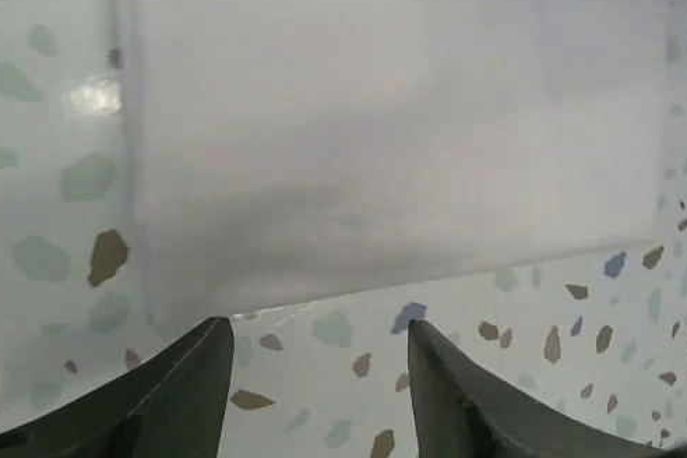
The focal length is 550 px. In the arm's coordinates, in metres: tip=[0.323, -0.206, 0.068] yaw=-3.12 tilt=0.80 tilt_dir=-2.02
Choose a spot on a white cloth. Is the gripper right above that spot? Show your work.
White cloth: at (384, 92)
Where the gripper would land: (247, 279)
Error right in the picture ≈ 0.060 m
Error up in the picture ≈ 0.074 m
Picture right, in the arm's axes = (cos(yaw), sin(yaw)) = (cos(-3.12), sin(-3.12)) = (-1.000, -0.022)
Picture up, in the arm's axes = (-sin(yaw), cos(yaw)) = (0.022, -1.000)
Move = error right × picture right + error up × picture up = 0.060 × (-1.000, -0.022) + 0.074 × (0.022, -1.000) = (-0.058, -0.075) m
New position = tip + move = (0.323, -0.206) + (-0.058, -0.075) = (0.265, -0.281) m
Length of the move = √((-0.058)² + (-0.075)²) = 0.095 m
Lined up (within 0.02 m)? 0.095 ≥ 0.02, so no
